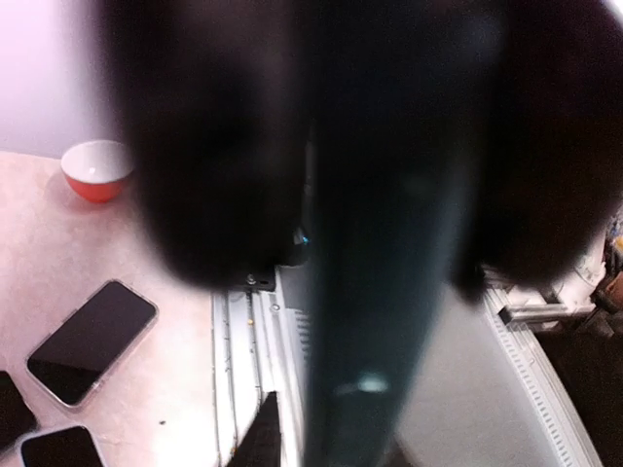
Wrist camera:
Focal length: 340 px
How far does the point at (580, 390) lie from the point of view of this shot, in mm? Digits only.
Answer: 525
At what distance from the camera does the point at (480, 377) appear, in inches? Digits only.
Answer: 16.9
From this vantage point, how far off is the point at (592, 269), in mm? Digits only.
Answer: 650
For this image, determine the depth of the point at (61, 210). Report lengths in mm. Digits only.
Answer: 387
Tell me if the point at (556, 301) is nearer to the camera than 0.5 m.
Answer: No.
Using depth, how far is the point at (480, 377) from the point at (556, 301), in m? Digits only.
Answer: 0.414
